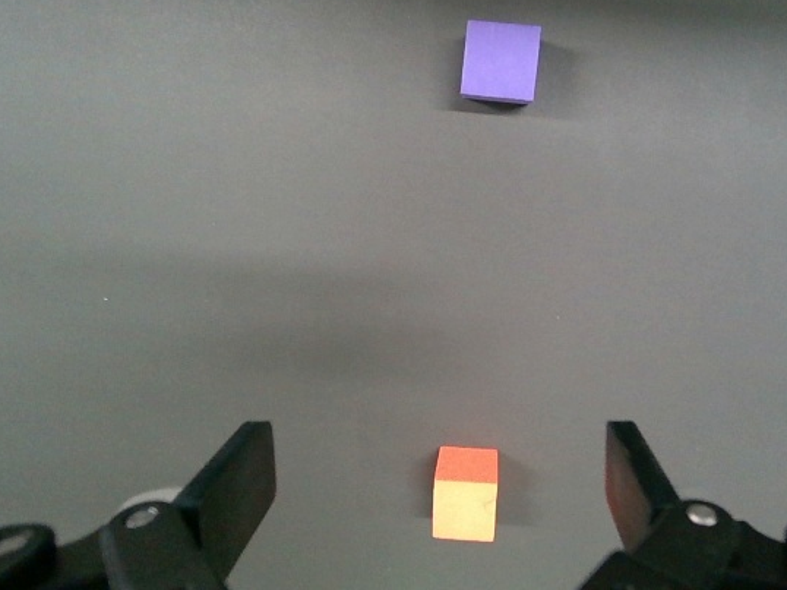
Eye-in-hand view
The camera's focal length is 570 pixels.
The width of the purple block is 6.1 centimetres.
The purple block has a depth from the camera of 46.4 centimetres.
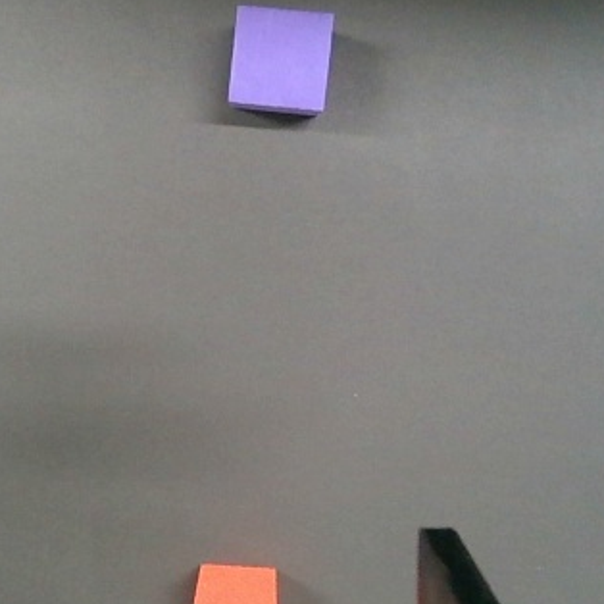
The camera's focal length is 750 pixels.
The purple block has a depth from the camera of 46.6 centimetres.
